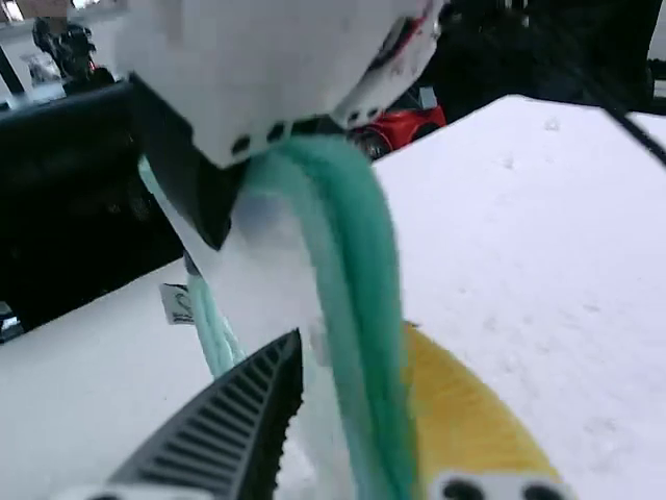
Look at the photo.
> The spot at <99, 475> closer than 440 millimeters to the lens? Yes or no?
yes
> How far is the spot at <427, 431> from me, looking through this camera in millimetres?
Estimated at 89 millimeters.
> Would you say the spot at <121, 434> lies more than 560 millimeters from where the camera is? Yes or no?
no
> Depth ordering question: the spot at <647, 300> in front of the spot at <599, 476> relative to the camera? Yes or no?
no
